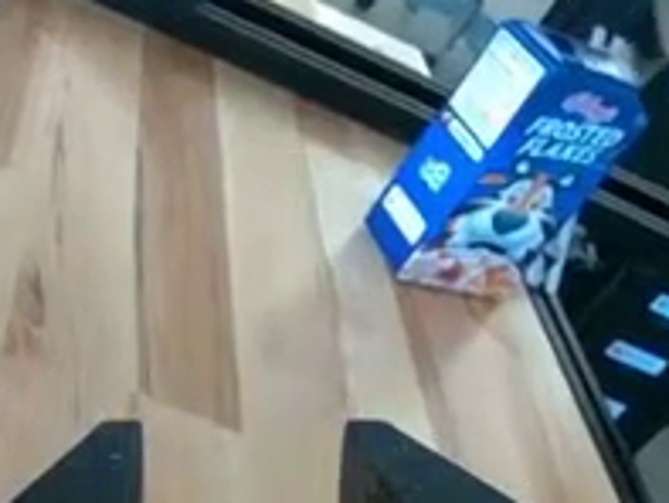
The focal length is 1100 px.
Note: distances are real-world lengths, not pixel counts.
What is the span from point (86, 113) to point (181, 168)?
0.165 feet

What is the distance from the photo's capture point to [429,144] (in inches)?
20.84

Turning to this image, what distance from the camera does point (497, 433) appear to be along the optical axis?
474 millimetres

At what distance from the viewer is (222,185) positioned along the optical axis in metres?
0.515

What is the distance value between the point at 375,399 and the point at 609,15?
31.2 centimetres

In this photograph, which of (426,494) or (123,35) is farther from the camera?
(123,35)

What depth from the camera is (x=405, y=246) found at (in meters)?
0.532

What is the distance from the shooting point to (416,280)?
53.8 cm

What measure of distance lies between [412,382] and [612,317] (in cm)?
32.3

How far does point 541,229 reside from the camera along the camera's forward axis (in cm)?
54.5

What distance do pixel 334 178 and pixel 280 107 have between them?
0.063 meters

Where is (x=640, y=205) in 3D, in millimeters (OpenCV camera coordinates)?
(198, -30, 772)

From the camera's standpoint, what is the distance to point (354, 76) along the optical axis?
0.668 metres

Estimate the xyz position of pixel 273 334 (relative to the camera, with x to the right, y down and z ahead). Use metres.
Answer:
(-0.025, 0.033, 0.439)

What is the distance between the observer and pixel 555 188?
52.9 centimetres

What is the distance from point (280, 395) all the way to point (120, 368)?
0.067 meters

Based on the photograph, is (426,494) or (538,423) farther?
(538,423)

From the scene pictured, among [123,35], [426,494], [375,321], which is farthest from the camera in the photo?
[123,35]

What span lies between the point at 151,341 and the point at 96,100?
0.166 metres

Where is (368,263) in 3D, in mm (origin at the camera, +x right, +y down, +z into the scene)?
(14, 6, 531)

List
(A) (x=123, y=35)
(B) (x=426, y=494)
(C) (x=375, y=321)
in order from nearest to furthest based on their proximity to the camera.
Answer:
(B) (x=426, y=494) < (C) (x=375, y=321) < (A) (x=123, y=35)

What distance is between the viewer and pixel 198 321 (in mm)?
417

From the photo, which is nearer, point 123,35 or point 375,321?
point 375,321
